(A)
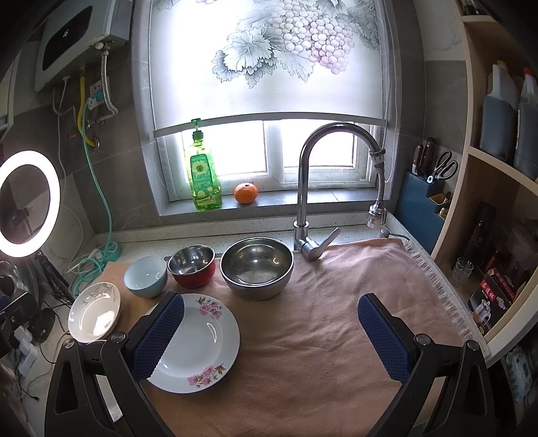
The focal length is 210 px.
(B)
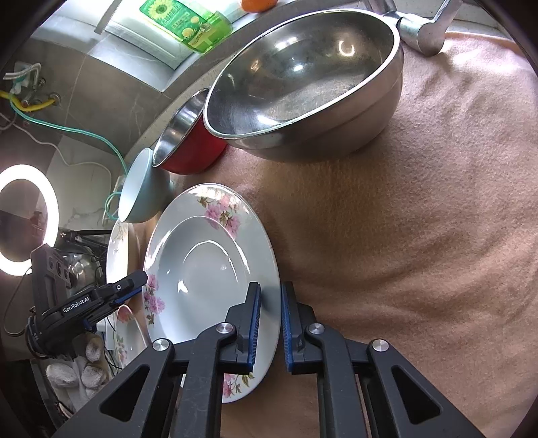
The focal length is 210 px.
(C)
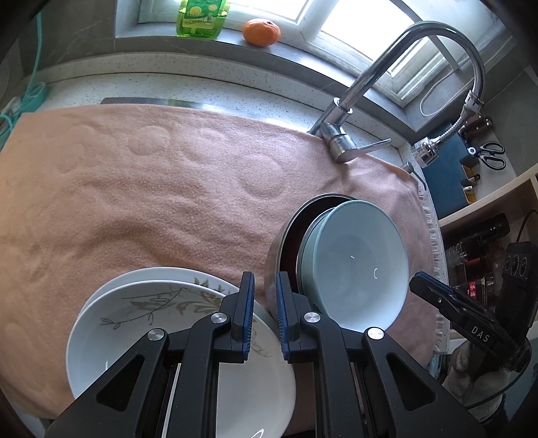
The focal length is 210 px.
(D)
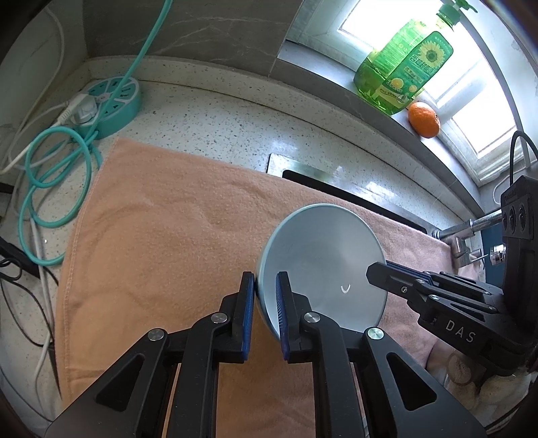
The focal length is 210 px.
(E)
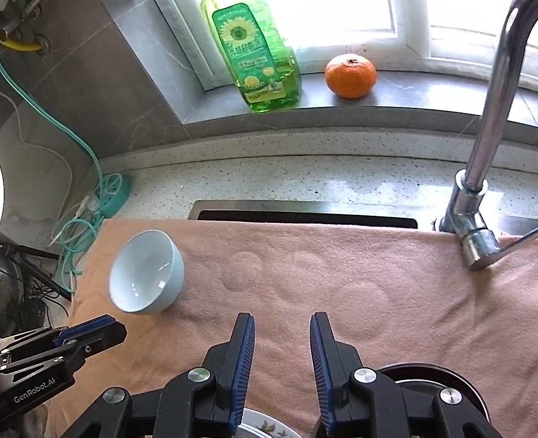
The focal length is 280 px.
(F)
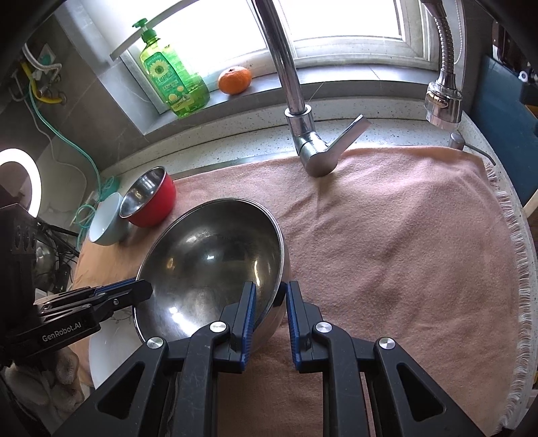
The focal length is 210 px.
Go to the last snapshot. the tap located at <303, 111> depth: 23.2 centimetres
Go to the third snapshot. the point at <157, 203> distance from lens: 18.6 centimetres
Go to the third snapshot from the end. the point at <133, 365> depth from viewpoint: 4.8 centimetres
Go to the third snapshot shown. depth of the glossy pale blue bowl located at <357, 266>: 14.6 centimetres
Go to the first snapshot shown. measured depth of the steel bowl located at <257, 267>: 43.2 centimetres
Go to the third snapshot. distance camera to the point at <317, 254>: 13.1 centimetres
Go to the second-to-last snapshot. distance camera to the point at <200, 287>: 34.6 centimetres
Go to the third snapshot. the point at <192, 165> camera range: 21.4 centimetres
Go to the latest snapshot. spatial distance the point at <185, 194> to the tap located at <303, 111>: 23.0 centimetres
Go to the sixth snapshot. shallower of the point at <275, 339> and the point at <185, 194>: the point at <275, 339>
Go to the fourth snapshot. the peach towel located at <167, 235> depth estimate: 15.9 centimetres
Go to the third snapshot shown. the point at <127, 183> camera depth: 18.1 centimetres
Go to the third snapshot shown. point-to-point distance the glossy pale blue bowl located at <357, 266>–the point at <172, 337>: 13.4 centimetres
